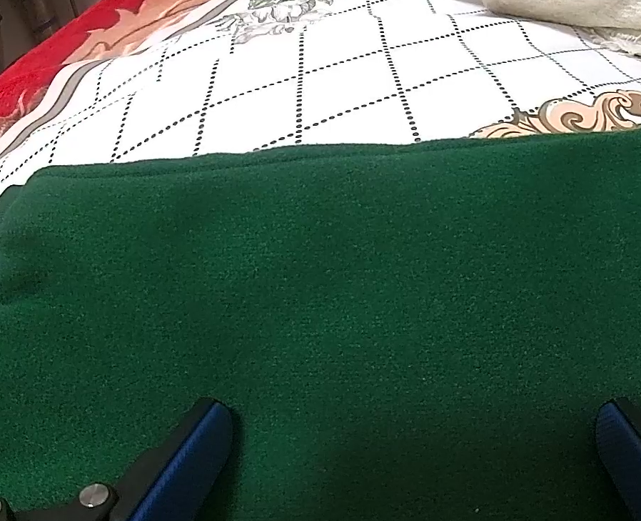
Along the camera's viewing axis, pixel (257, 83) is 258 mm out.
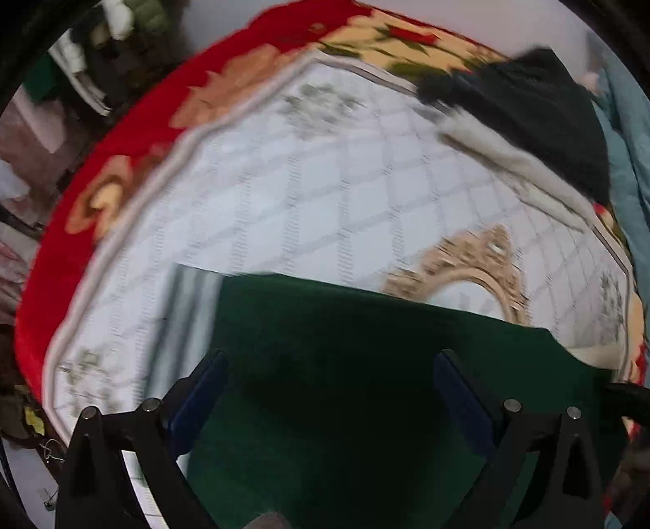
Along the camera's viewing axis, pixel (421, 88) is 265 mm out.
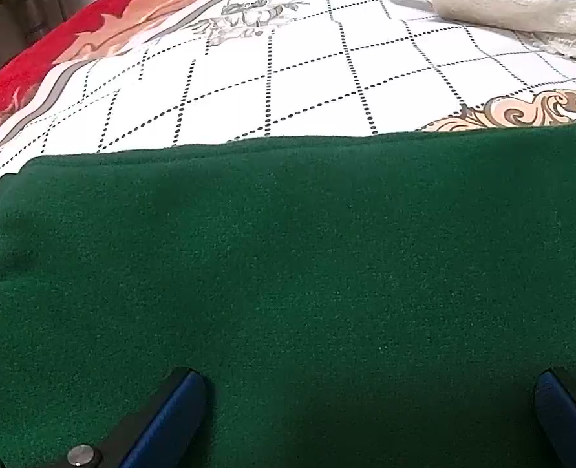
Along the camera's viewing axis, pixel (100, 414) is 97 mm out.
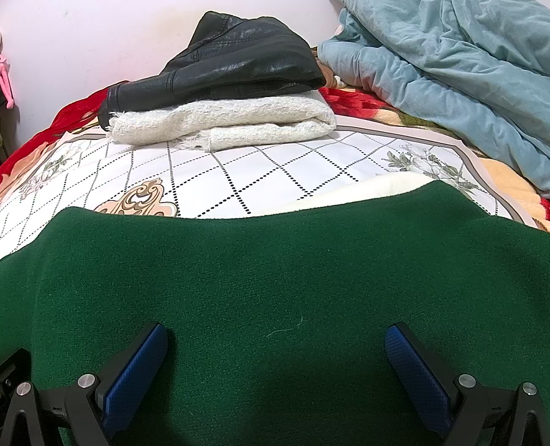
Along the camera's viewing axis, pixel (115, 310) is 114 mm out.
